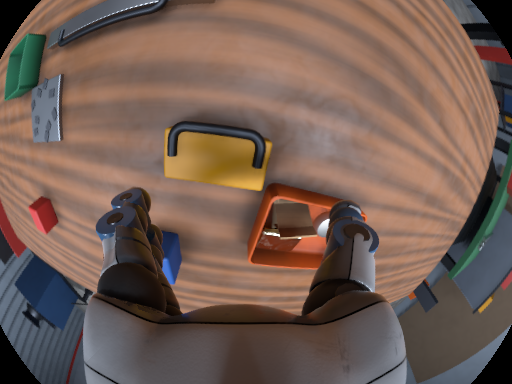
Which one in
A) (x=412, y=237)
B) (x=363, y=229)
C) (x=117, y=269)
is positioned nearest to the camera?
(x=117, y=269)

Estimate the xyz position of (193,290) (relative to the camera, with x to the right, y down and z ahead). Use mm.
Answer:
(-122, 192, 286)

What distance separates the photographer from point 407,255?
30.8 centimetres

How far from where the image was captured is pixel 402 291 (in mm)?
454

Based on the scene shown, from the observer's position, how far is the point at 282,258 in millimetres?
220

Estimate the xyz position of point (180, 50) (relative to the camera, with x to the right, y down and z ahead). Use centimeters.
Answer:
(-7.3, -13.7, 11.7)

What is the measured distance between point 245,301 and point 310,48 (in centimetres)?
42.1

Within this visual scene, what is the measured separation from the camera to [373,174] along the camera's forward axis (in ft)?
0.63

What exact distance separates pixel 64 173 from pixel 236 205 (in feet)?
0.97

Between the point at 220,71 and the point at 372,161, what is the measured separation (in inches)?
7.96

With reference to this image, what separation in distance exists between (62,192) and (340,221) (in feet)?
1.31

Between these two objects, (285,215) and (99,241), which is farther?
(99,241)

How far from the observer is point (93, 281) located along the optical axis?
297 mm

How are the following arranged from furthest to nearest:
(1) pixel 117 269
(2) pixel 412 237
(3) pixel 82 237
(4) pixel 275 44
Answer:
(2) pixel 412 237
(3) pixel 82 237
(4) pixel 275 44
(1) pixel 117 269

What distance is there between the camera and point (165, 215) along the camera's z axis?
0.662 feet

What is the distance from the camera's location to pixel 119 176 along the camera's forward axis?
0.564 ft

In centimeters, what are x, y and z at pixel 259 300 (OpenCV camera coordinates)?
(0.7, 22.5, 31.3)

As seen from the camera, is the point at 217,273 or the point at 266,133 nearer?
the point at 266,133

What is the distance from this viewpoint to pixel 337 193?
20.2 centimetres

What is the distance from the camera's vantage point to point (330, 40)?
0.388ft

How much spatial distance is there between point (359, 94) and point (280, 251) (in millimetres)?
223

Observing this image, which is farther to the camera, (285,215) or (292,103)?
(285,215)

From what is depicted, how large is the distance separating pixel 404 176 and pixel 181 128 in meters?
0.30
